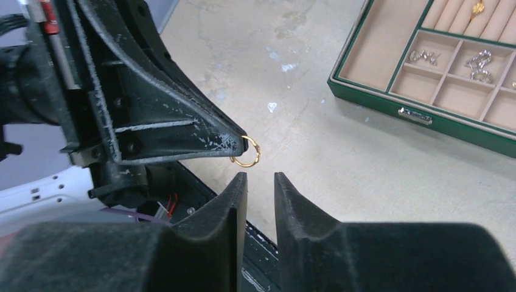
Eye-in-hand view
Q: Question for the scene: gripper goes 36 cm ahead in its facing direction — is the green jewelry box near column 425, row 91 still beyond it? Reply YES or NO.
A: NO
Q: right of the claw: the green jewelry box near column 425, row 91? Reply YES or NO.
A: YES
